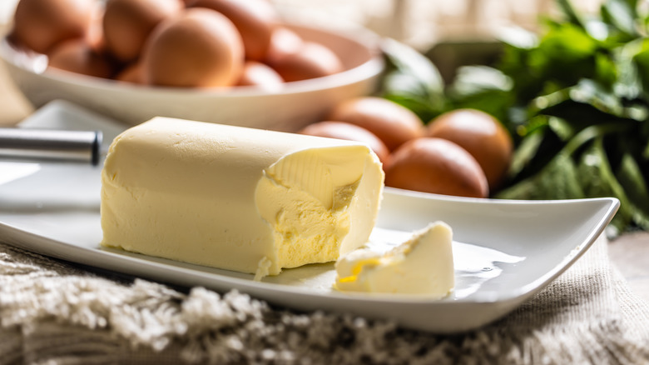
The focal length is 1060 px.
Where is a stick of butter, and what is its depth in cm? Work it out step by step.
Pixel: (238, 195)
Opposite edges: (103, 190), (378, 202)
Span in the image = sqrt((378 - 103)^2 + (202 - 190)^2) = 275 px
True span: about 10.5 cm
Distance from the camera = focal length * true span / span in the image = 1060 * 10.5 / 275 = 40.5 cm
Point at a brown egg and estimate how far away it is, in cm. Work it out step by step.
Pixel: (194, 51)
Opposite edges: (142, 60), (242, 43)
Span in the image = sqrt((242 - 142)^2 + (60 - 43)^2) = 101 px
True span: about 4.9 cm
Distance from the camera = focal length * true span / span in the image = 1060 * 4.9 / 101 = 51.4 cm
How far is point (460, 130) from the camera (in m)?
0.522
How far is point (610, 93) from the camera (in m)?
0.550
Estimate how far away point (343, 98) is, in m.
0.561
